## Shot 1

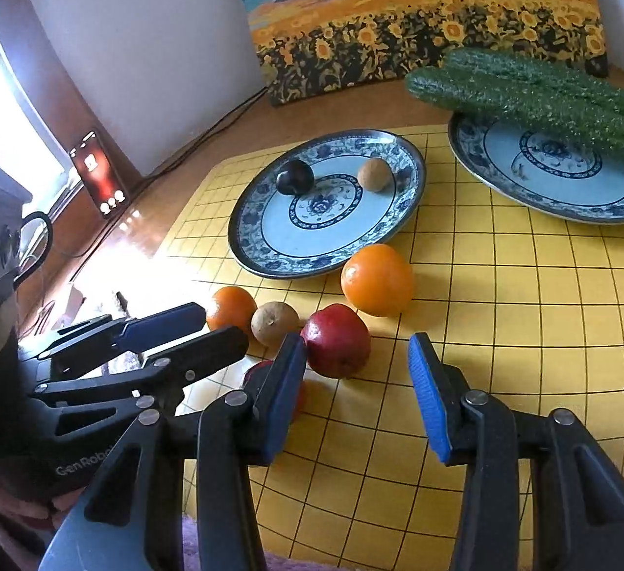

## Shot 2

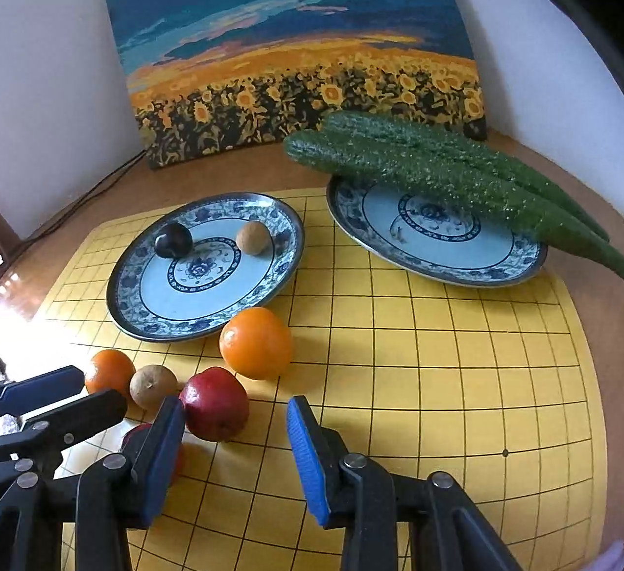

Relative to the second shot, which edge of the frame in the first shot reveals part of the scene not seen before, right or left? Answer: left
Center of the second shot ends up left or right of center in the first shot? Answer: right
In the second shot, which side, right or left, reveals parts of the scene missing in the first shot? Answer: right
